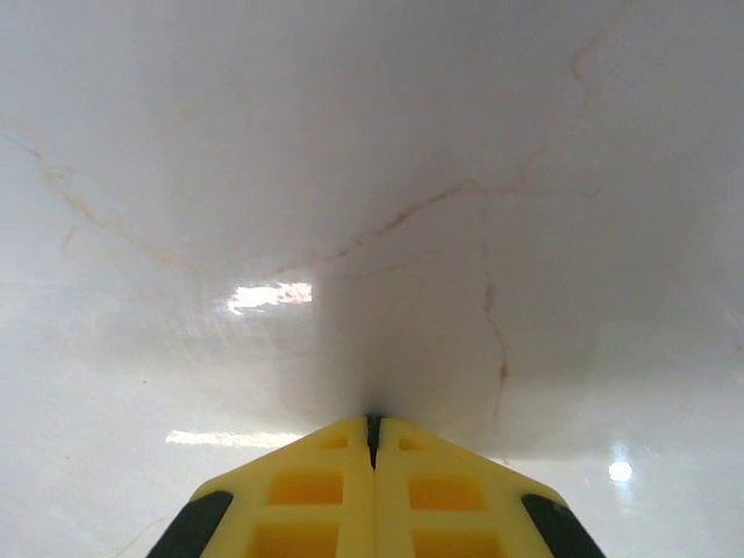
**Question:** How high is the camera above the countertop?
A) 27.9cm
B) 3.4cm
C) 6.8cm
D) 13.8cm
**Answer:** C

